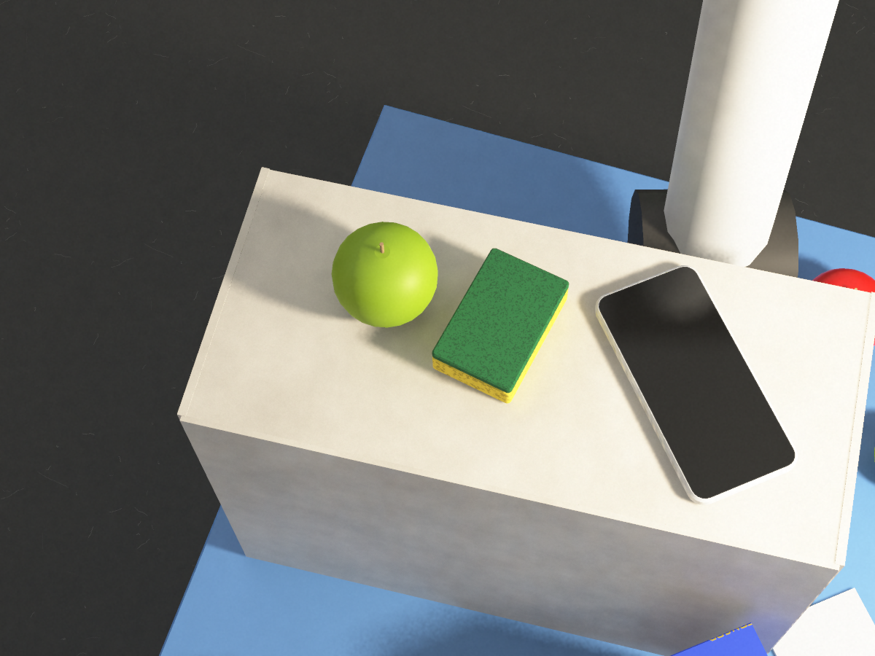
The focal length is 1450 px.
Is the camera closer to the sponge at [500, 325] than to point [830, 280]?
yes
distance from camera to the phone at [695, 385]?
934 millimeters
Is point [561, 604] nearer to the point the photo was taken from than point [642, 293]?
no
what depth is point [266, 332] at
964 millimeters
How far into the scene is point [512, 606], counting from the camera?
1158 millimeters
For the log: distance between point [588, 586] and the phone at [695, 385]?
202 millimeters
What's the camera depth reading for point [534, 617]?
1175 millimeters
